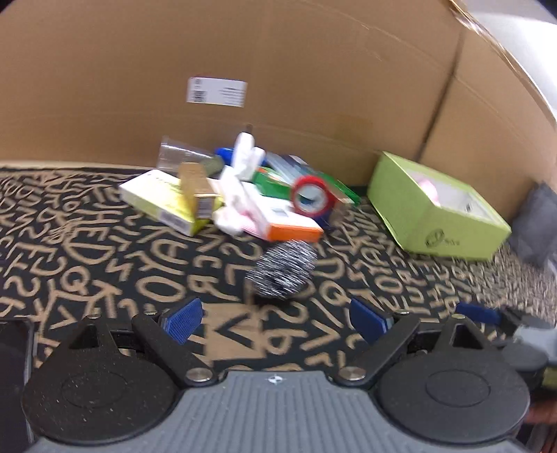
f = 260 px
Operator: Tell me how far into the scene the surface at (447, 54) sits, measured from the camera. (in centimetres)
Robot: 31.2cm
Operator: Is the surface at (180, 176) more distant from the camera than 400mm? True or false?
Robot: False
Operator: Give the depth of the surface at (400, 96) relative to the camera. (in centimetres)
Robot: 37.3cm
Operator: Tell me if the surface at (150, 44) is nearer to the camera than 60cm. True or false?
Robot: True
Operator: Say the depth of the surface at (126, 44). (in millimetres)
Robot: 254mm
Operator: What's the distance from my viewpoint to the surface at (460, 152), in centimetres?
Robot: 44.9cm
